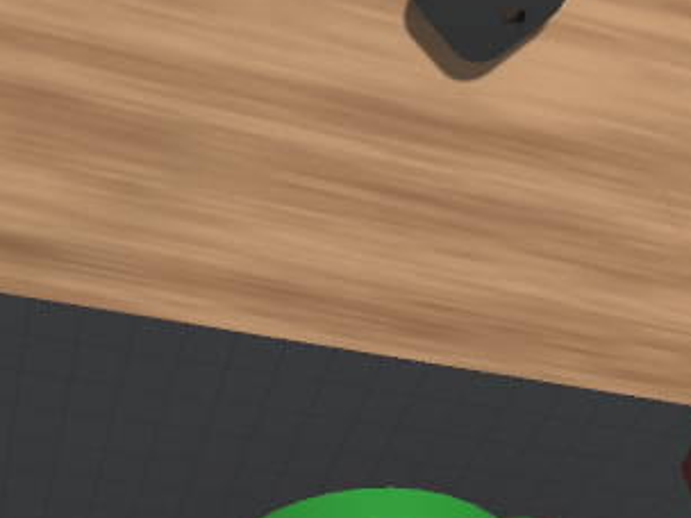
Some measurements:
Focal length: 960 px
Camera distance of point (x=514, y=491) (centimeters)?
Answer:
25.3 centimeters
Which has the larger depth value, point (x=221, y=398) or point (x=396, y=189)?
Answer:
Point (x=221, y=398)
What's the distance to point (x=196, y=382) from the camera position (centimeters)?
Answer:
21.5 centimeters
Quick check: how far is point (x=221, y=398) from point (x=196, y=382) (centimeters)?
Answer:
0.8 centimeters
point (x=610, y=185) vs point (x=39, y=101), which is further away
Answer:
Point (x=610, y=185)
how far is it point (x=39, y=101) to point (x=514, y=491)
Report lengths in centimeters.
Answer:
15.7 centimeters
